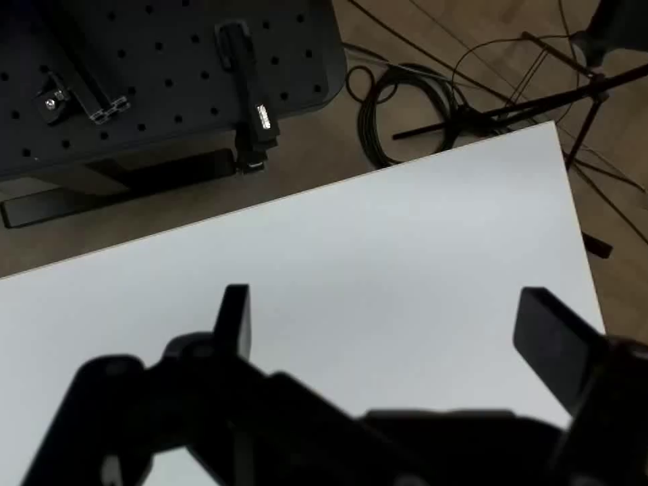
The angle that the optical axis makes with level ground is 77°.
